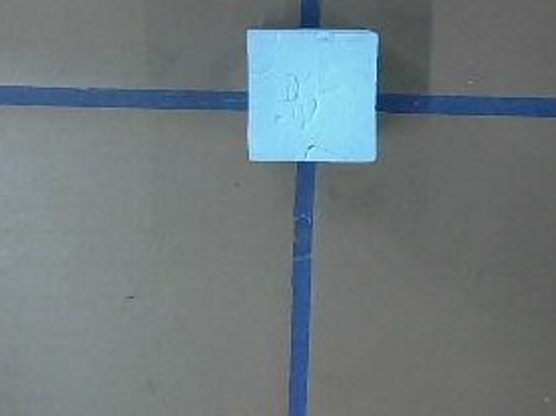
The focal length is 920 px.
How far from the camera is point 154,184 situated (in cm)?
48.9

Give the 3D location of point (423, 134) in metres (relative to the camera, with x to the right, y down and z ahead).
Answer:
(0.076, -0.039, 0.480)

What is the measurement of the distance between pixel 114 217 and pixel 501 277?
0.690ft

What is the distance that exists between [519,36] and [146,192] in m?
0.21

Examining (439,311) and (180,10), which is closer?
(180,10)

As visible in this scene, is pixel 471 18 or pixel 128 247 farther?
pixel 128 247

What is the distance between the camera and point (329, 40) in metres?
0.41

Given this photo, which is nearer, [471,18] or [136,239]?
[471,18]

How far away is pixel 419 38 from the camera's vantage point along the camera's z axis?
0.47 m

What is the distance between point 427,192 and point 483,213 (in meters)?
0.03

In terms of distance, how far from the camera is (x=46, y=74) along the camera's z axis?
477 mm

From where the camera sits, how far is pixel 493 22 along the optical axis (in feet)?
1.53

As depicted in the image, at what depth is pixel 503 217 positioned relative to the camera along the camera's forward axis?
1.607 feet

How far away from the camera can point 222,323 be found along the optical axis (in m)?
0.51

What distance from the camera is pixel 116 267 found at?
50.0 cm

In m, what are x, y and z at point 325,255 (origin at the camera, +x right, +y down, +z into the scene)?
(0.026, 0.026, 0.497)

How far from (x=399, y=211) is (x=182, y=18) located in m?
0.15

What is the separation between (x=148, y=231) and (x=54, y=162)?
62mm

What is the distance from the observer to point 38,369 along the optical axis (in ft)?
1.69

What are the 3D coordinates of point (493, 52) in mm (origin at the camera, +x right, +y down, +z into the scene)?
(110, -80, 470)

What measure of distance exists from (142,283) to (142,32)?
135 mm
